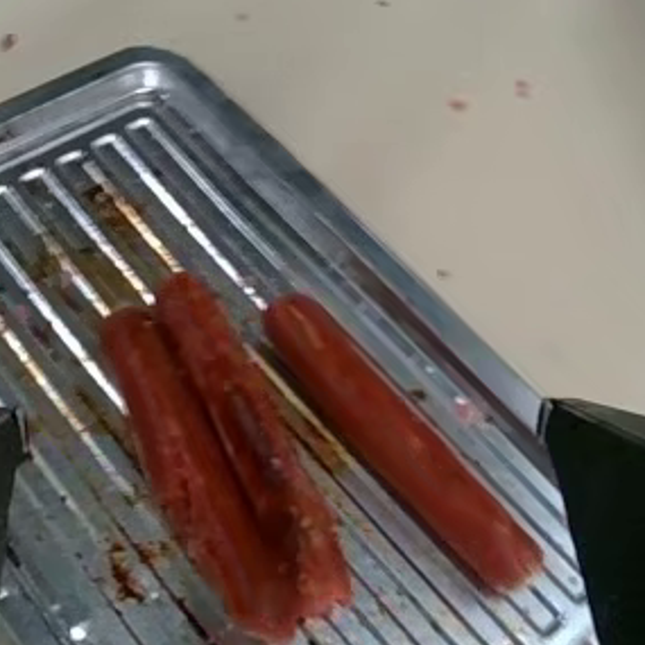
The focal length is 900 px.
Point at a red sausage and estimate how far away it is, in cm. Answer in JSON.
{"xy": [193, 483], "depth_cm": 20.7}
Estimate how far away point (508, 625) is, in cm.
20.9
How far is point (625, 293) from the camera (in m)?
0.265
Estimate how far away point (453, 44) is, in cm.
31.8
